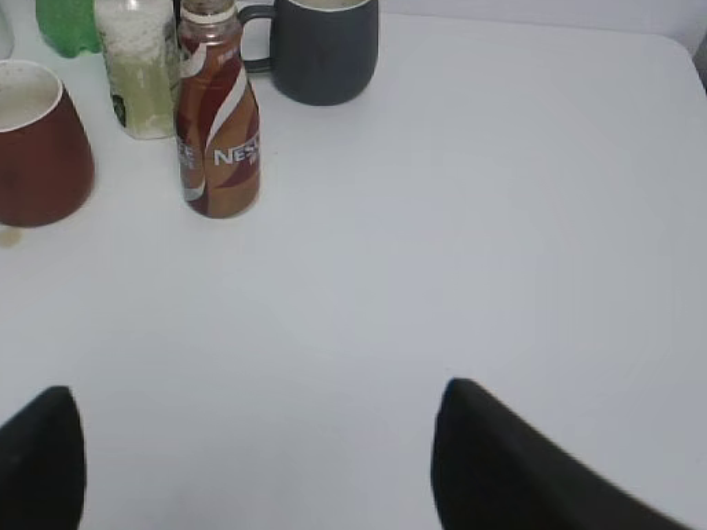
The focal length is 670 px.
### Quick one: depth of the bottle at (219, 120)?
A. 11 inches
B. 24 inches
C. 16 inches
C.

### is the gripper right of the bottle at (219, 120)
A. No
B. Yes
B.

